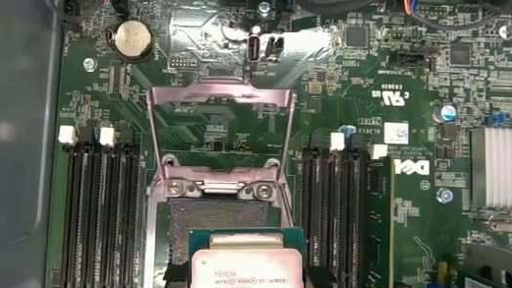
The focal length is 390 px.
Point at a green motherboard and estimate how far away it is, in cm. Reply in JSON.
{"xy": [404, 89], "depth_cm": 21.4}
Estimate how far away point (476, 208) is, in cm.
20.9
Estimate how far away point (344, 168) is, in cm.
20.6
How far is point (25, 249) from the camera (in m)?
0.19
